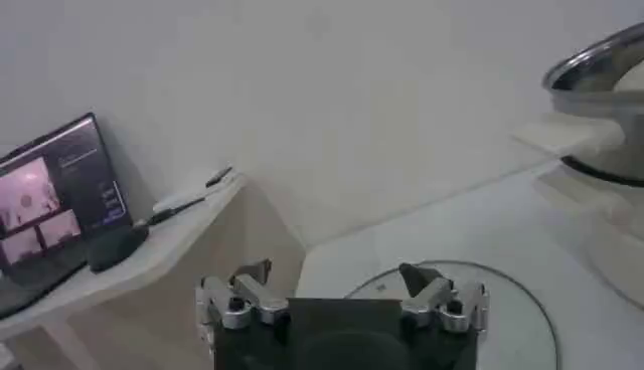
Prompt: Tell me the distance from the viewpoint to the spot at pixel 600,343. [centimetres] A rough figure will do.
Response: I'd estimate 31 centimetres.

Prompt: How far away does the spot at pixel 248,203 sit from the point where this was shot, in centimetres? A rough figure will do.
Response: Depth: 74 centimetres.

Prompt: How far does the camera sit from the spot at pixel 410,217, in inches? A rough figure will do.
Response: I'd estimate 26 inches.

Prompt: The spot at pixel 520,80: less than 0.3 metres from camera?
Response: No.

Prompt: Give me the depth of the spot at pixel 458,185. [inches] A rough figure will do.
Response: Looks like 26 inches.

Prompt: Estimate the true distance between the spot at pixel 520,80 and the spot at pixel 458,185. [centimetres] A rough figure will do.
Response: Straight line: 22 centimetres.

